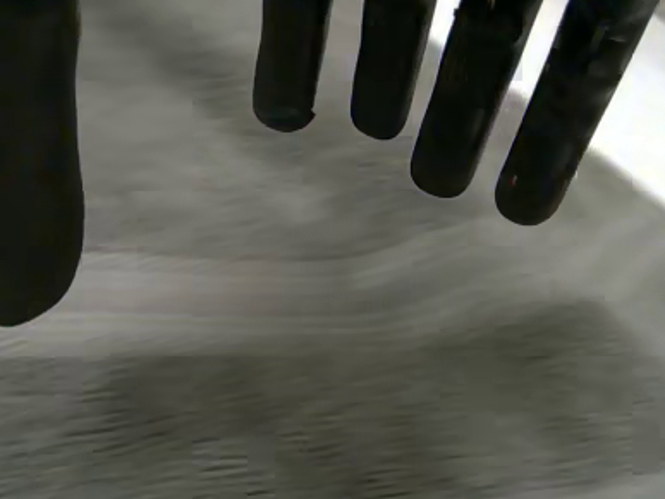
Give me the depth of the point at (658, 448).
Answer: 21.4cm
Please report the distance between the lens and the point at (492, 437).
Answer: 19.4cm
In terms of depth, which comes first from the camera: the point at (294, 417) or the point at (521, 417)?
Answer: the point at (294, 417)
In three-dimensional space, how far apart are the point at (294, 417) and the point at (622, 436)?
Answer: 10.6cm
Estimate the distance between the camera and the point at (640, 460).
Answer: 20.7cm
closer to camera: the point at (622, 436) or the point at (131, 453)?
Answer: the point at (131, 453)
